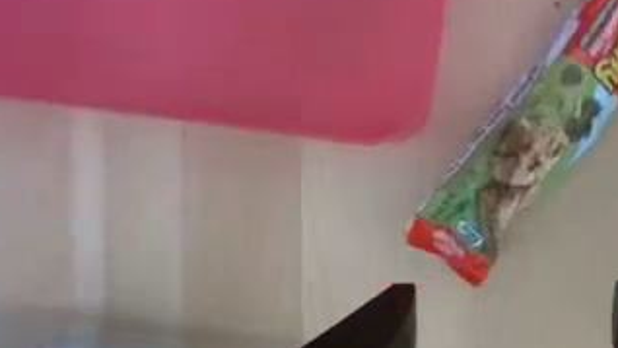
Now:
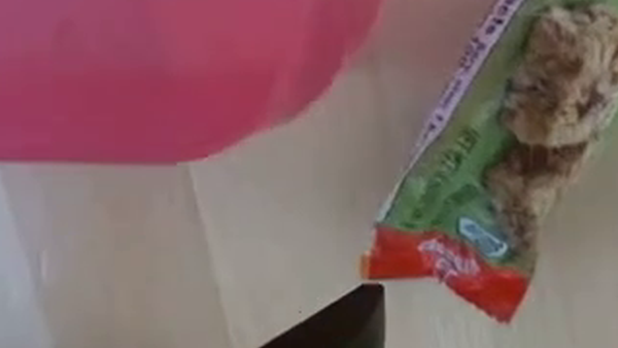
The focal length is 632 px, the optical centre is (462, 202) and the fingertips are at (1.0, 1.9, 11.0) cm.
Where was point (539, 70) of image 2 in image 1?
[511, 146]
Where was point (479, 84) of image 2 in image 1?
[480, 148]
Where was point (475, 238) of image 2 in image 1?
[465, 233]
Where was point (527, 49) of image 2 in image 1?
[506, 135]
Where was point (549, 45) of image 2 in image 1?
[517, 134]
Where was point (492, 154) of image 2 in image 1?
[483, 184]
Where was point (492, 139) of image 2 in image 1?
[483, 176]
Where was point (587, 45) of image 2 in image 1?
[536, 137]
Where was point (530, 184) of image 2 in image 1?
[499, 203]
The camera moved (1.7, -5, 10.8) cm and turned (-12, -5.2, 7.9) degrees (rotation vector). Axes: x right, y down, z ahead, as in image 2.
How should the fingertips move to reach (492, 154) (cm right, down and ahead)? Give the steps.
Match in image 1: (483, 184)
Lens distortion: small
Without the rotation = (483, 184) rotated by (12, 5.2, -7.9) degrees = (530, 42)
Parallax in y = 42 - 154 = -112 px
Pixels from centre = 42 - 202 = -160 px
Depth = (focal length * move down - pixels from centre * move ahead) / parallax = (632 * (-5) - (-160) * 10.8) / (-112) = (-3160 - (-1728)) / (-112) = -1432 / (-112) = 12.8 cm
Right of the camera = (x - centre x) * depth / focal length = (492 - 462) * 12.8 / 632 = 0.6 cm
Down from the camera = (y - centre y) * depth / focal length = (154 - 202) * 12.8 / 632 = -1.0 cm
Offset = (right, down, depth) - fingertips = (0.6, -1.0, 12.8) - (1.0, 1.9, 11.0) = (-0.4, -2.9, 1.8) cm
Between the fingers? no
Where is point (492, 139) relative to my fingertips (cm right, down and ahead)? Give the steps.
Match in image 1: (483, 176)
Lens distortion: small
Without the rotation = (483, 176) rotated by (12, 5.2, -7.9) degrees = (529, 33)
Parallax in y = 33 - 139 = -106 px
Pixels from centre = 33 - 202 = -169 px
Depth = (focal length * move down - pixels from centre * move ahead) / parallax = (632 * (-5) - (-169) * 10.8) / (-106) = (-3160 - (-1825.2)) / (-106) = -1334.8 / (-106) = 12.6 cm
Right of the camera = (x - centre x) * depth / focal length = (492 - 462) * 12.6 / 632 = 0.6 cm
Down from the camera = (y - centre y) * depth / focal length = (139 - 202) * 12.6 / 632 = -1.3 cm
Offset = (right, down, depth) - fingertips = (0.6, -1.3, 12.6) - (1.0, 1.9, 11.0) = (-0.4, -3.2, 1.6) cm
Between the fingers? no
